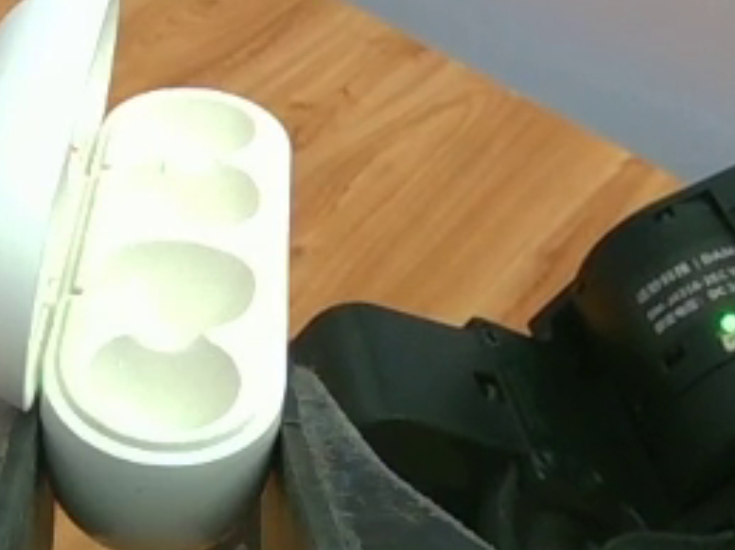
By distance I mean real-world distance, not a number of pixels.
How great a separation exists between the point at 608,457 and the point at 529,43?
64.8cm

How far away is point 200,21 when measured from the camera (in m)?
0.829

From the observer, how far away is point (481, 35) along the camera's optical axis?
3.038 ft

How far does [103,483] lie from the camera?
11.2 cm

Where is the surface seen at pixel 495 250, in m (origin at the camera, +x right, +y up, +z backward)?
(0.071, 0.015, -0.735)

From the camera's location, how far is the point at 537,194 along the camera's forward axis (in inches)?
31.09

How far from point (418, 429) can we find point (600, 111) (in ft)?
2.223

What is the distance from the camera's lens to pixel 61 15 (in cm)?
12.6

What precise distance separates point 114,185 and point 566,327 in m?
0.218

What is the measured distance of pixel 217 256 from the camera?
12.4 centimetres

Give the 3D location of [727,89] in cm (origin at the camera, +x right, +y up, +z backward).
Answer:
(23.6, 12.5, -86.3)

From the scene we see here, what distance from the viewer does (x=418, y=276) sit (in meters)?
0.695

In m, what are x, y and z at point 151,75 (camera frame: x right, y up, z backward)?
(-0.137, 0.127, -0.763)

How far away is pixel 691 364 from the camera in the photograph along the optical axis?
0.927 ft

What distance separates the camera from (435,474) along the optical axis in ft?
0.917

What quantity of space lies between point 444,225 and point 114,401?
63.1cm

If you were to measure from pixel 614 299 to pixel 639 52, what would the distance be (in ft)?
2.001
